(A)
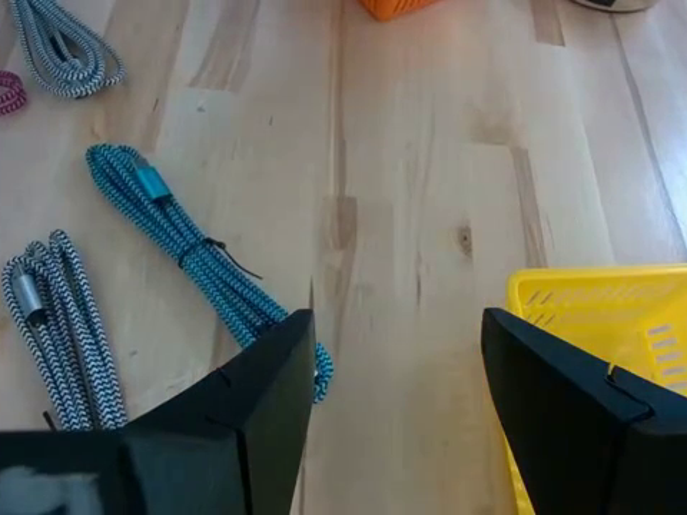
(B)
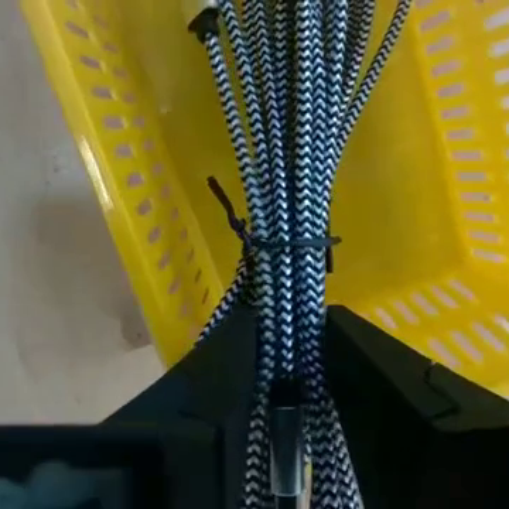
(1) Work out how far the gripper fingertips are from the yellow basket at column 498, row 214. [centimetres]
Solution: 8.8 cm
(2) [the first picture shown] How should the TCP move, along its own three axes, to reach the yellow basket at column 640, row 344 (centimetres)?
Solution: 13.3 cm right; 7.1 cm down; 11.5 cm forward
